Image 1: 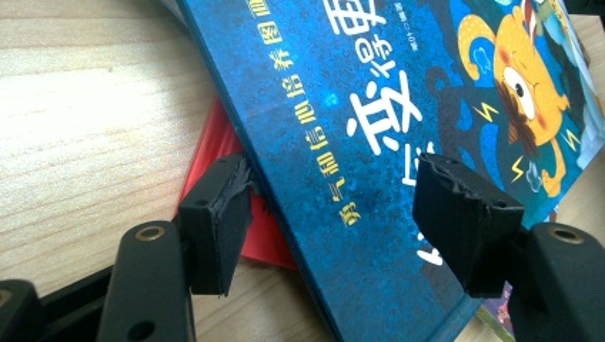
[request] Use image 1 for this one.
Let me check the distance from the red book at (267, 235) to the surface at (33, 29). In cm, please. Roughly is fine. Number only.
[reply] 10
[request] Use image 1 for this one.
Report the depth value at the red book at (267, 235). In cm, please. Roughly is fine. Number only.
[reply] 10
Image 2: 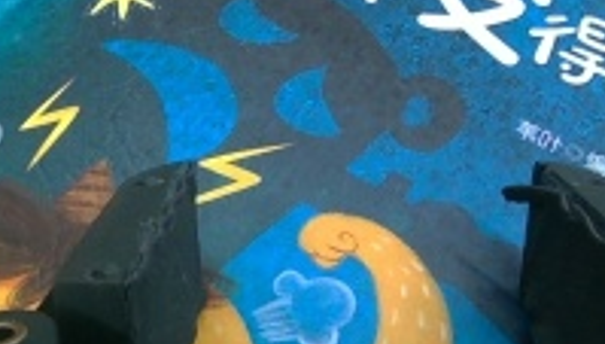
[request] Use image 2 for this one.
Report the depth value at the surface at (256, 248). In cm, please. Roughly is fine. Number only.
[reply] 11
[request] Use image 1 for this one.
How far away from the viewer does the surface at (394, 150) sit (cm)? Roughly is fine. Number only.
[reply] 13
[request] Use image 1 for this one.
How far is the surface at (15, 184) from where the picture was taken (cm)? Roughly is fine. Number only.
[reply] 9
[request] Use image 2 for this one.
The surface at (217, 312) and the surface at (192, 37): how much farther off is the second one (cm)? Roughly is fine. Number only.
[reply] 3
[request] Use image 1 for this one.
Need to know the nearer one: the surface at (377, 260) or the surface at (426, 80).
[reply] surface at (377, 260)
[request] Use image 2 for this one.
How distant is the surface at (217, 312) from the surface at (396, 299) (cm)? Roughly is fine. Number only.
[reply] 3
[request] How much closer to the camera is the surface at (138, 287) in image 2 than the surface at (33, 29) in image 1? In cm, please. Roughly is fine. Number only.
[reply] 3
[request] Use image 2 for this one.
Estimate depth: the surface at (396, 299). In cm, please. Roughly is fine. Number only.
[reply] 11
